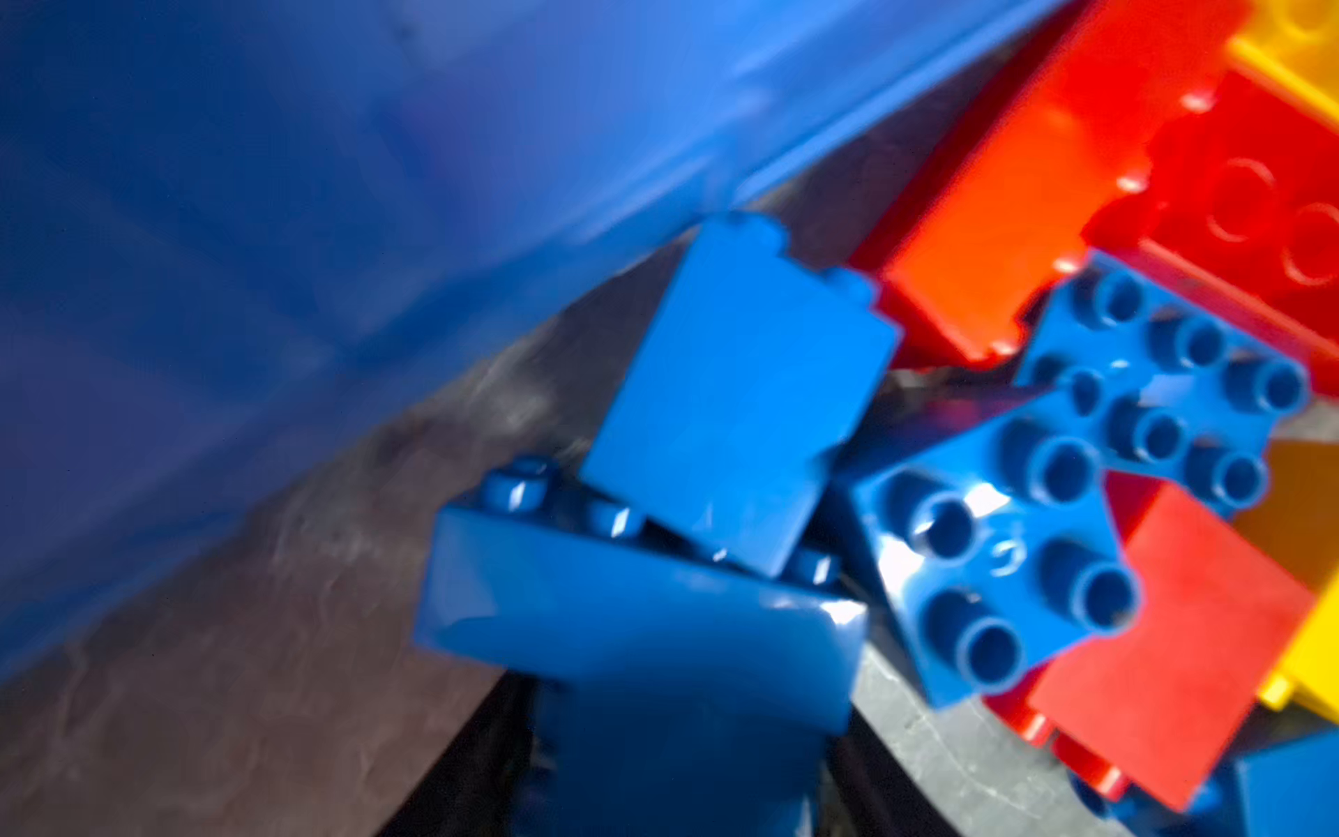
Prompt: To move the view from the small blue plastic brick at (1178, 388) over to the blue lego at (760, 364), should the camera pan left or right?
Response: left

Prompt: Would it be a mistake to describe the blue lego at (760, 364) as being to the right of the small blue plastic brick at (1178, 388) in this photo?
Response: yes

